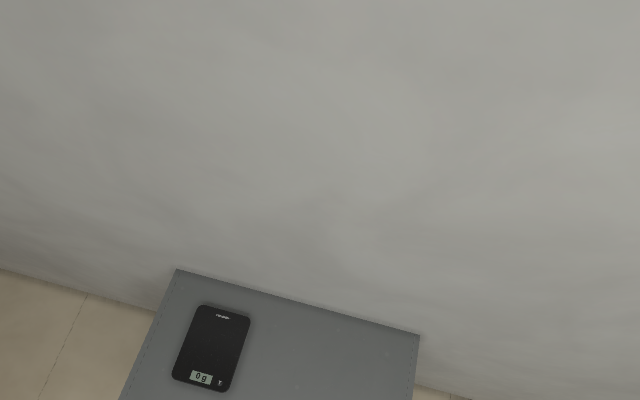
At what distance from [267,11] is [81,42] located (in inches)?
11.34

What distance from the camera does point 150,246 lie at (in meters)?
1.248

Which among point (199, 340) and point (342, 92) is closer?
point (342, 92)

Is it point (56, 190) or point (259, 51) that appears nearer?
point (259, 51)

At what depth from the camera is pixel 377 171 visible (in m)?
0.662

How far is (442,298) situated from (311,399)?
1.623 feet

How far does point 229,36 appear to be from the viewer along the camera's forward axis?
506 millimetres

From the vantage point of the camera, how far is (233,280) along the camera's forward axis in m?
1.333

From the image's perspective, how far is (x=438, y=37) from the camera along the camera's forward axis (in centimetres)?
43.9

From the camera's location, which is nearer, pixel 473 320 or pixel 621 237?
pixel 621 237

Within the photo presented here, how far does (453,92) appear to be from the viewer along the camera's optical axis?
0.495 meters

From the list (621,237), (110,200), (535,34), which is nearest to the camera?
(535,34)

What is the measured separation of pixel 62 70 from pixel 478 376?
161.9 cm

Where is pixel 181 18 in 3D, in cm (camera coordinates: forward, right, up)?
(50.1, -16.2, 21.2)

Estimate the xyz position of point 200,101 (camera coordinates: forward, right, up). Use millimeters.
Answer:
(623, -173, 143)

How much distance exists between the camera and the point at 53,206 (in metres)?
1.160

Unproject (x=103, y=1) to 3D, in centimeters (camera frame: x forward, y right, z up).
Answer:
(50.8, -25.6, 23.5)

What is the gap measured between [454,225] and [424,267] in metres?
0.200

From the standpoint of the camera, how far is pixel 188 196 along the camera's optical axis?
902 mm

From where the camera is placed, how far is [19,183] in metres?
1.077

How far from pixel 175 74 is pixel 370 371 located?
1.026 meters

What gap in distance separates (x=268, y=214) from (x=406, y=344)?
70.9 cm

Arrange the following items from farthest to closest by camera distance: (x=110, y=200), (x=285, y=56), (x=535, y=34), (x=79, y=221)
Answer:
1. (x=79, y=221)
2. (x=110, y=200)
3. (x=285, y=56)
4. (x=535, y=34)
